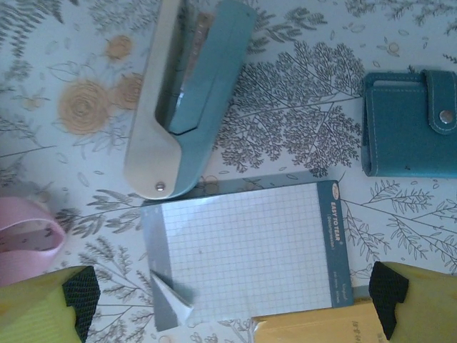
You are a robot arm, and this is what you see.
Question: If the stapler slid steadily rightward across the picture while the wallet stayed put, would their side-to-side gap shrink at first?
Answer: yes

Question: Which side of the notepad, right or left from the camera's view, can a gripper come in from sideways with no risk of bumping the wallet?
Answer: left

